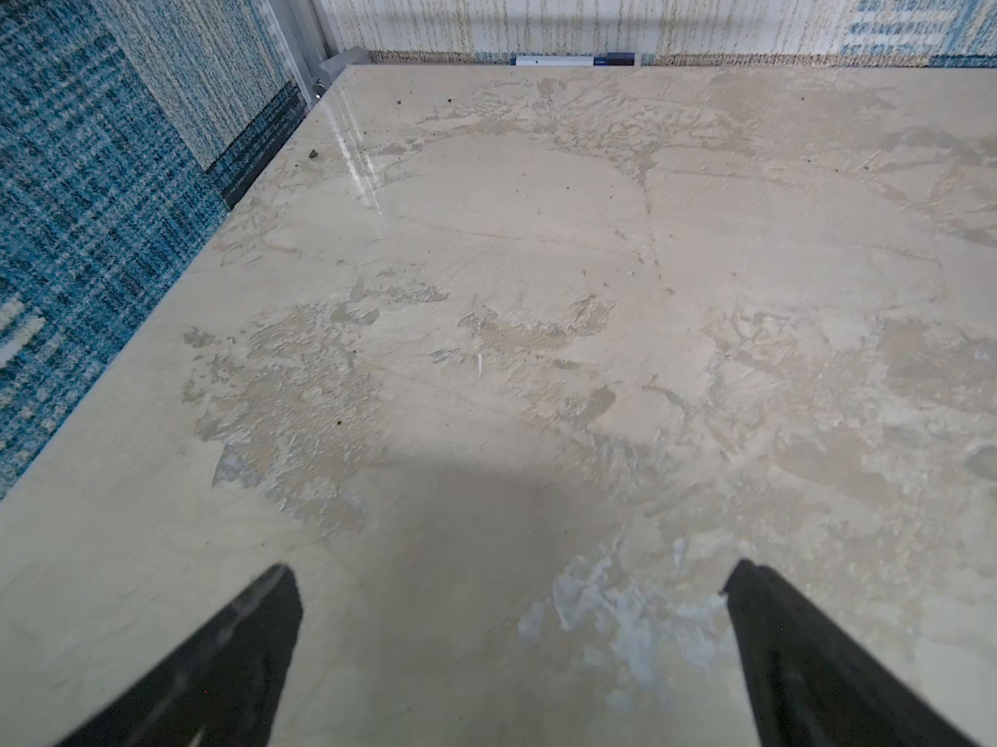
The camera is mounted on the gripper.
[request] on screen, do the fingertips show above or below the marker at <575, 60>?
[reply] In the frame, the fingertips are below the marker at <575, 60>.
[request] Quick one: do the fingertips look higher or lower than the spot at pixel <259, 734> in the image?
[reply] The fingertips are higher in the image.
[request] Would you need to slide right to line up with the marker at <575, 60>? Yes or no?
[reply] yes
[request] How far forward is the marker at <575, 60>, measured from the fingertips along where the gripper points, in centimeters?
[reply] Estimated 36 centimeters.
